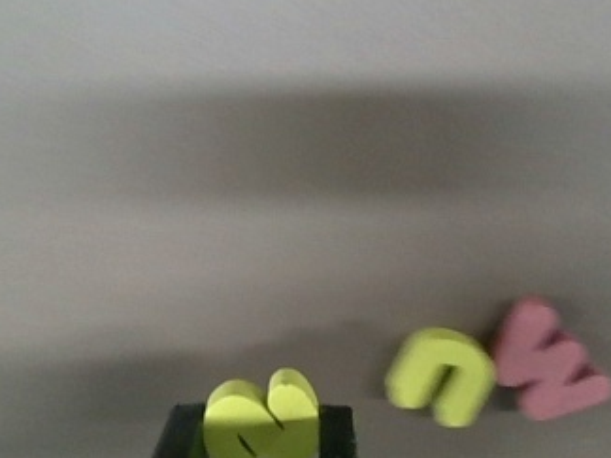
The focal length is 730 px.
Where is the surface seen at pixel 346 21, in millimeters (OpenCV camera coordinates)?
(10, -54, 185)

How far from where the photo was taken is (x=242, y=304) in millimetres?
208

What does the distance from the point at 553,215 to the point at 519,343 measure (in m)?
0.037

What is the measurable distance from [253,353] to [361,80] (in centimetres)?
8.3

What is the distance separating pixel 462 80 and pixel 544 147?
2.9 centimetres

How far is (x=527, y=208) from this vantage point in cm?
20.1

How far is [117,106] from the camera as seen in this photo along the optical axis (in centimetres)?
19.1

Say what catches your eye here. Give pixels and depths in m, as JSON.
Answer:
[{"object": "yellow arch letter", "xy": [436, 376], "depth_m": 0.210}]

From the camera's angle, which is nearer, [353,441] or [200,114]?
[353,441]

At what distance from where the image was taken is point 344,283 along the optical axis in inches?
8.12

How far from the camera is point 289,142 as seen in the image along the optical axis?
0.195 m

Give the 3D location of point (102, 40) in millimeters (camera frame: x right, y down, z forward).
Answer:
(-53, -49, 186)

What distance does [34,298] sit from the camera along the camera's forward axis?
0.206 m

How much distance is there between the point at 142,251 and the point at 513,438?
0.399 feet

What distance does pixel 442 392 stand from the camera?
212 millimetres

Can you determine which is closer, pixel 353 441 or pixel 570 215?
pixel 353 441

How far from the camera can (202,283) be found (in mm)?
206

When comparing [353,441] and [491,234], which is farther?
[491,234]
